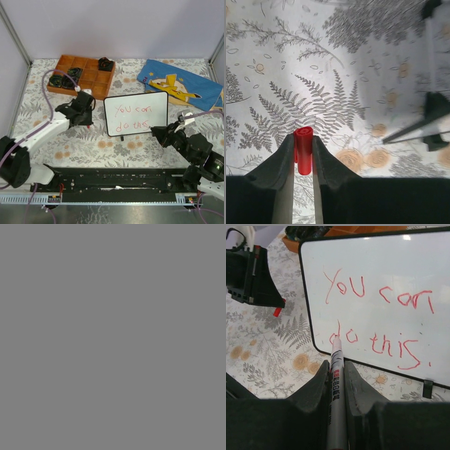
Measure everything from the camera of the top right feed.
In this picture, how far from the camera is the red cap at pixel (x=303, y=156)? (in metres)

About 0.143 m

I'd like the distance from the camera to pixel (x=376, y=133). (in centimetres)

About 26.1 cm

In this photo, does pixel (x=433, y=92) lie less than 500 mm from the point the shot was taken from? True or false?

True

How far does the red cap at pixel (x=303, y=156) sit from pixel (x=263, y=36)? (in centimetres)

About 13.4 cm

